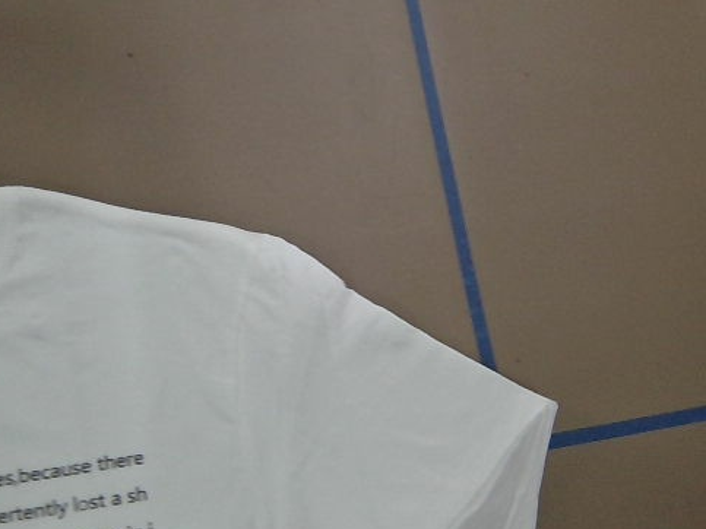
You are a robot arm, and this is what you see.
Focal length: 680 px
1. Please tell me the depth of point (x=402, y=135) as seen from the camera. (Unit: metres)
Roughly 0.499 metres
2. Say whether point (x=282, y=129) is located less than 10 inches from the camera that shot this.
No
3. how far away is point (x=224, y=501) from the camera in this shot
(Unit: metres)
Roughly 0.422 metres
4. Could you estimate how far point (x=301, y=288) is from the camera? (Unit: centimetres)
Roughly 45.7 centimetres
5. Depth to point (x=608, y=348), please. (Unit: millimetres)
Roughly 472 millimetres
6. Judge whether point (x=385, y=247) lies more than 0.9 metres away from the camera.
No
